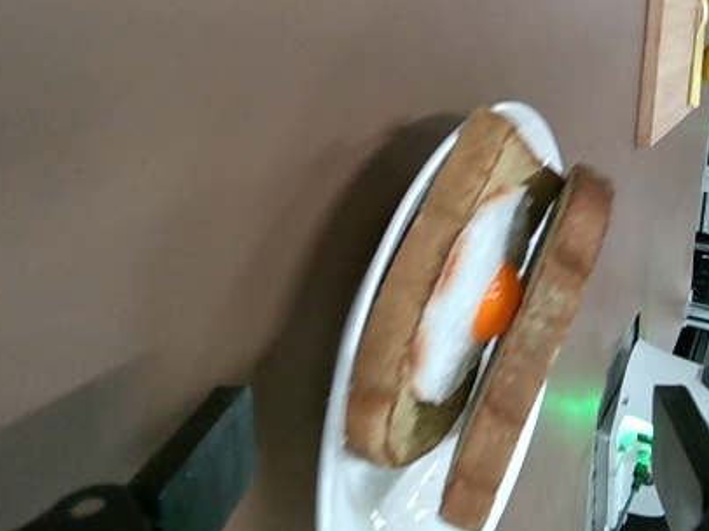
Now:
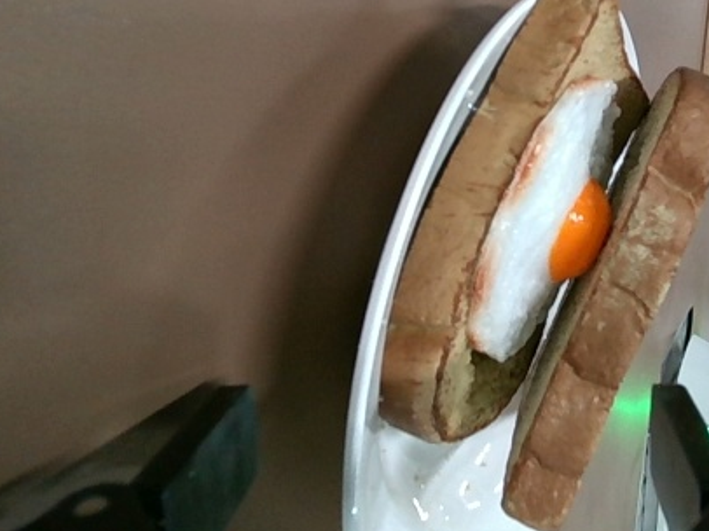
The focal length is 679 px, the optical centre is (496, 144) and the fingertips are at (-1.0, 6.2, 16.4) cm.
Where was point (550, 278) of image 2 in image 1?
[476, 339]
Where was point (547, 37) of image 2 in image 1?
[465, 168]
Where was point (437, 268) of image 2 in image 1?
[385, 343]
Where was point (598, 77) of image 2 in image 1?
[507, 188]
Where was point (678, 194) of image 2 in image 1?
[568, 278]
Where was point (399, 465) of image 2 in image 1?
[361, 486]
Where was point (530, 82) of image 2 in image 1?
[453, 202]
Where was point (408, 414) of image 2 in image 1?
[366, 451]
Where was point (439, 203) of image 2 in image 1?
[386, 294]
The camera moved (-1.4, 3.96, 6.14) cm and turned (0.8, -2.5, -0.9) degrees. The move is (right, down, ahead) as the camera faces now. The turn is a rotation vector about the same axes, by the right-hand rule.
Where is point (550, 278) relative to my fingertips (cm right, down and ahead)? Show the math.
Match in image 1: (476, 339)
Lens distortion: small
Without the rotation = (476, 339) rotated by (-0.8, 2.5, 0.9) degrees = (502, 349)
Disparity in y = 349 - 278 = 71 px
Pixels from centre = 349 - 144 = 205 px
Depth = (focal length * move down - pixels from centre * move ahead) / disparity = (679 * 3.96 - 205 * 6.14) / 71 = (2688.84 - 1258.7) / 71 = 1430.14 / 71 = 20.1 cm
Right of the camera = (x - centre x) * depth / focal length = (550 - 496) * 20.1 / 679 = 1.6 cm
Down from the camera = (y - centre y) * depth / focal length = (278 - 144) * 20.1 / 679 = 4.0 cm
From the fingertips = (right, down, depth) - fingertips = (1.6, 4.0, 20.1) - (-1.0, 6.2, 16.4) = (2.6, -2.2, 3.7) cm
Between the fingers? no
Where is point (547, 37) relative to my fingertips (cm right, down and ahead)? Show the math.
Match in image 1: (465, 168)
Lens distortion: small
Without the rotation = (465, 168) rotated by (-0.8, 2.5, 0.9) degrees = (494, 177)
Disparity in y = 177 - 37 = 140 px
Pixels from centre = 177 - 144 = 33 px
Depth = (focal length * move down - pixels from centre * move ahead) / disparity = (679 * 3.96 - 33 * 6.14) / 140 = (2688.84 - 202.62) / 140 = 2486.22 / 140 = 17.8 cm
Right of the camera = (x - centre x) * depth / focal length = (547 - 496) * 17.8 / 679 = 1.3 cm
Down from the camera = (y - centre y) * depth / focal length = (37 - 144) * 17.8 / 679 = -2.8 cm
From the fingertips = (right, down, depth) - fingertips = (1.3, -2.8, 17.8) - (-1.0, 6.2, 16.4) = (2.3, -9.0, 1.4) cm
Between the fingers? no
